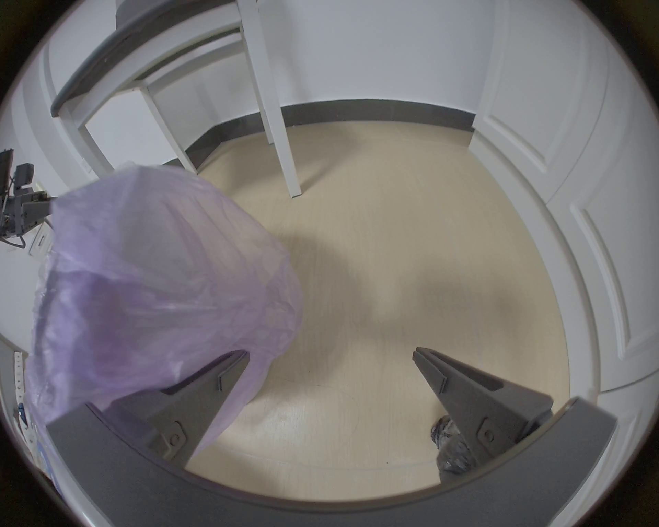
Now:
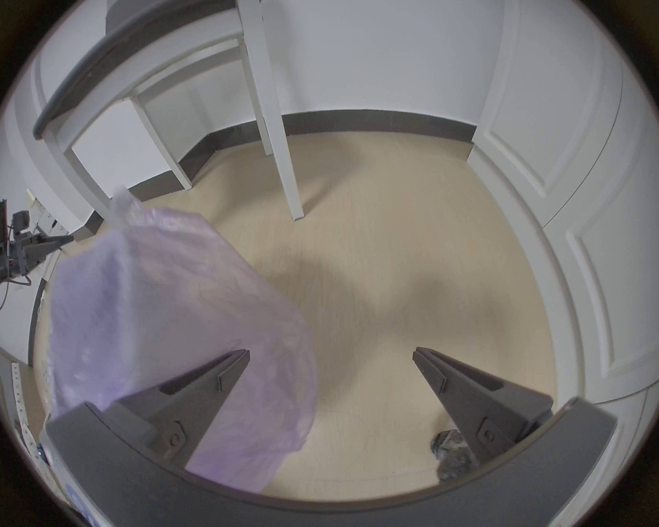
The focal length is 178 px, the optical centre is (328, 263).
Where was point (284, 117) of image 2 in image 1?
[285, 108]
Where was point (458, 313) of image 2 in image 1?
[459, 286]
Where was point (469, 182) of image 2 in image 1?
[470, 165]
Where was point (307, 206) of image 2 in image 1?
[304, 185]
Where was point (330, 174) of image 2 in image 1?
[329, 157]
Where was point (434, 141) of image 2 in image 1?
[435, 129]
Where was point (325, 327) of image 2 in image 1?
[316, 295]
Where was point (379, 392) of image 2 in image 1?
[372, 366]
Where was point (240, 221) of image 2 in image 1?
[240, 200]
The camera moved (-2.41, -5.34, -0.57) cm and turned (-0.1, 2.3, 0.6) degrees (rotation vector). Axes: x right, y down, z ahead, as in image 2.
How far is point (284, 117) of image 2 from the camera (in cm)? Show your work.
Match in image 1: (285, 108)
Lens distortion: too large to triangulate
Estimated depth ≈ 57.9 cm
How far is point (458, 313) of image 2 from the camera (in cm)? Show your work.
Match in image 1: (459, 286)
Lens distortion: too large to triangulate
Estimated depth ≈ 26.9 cm
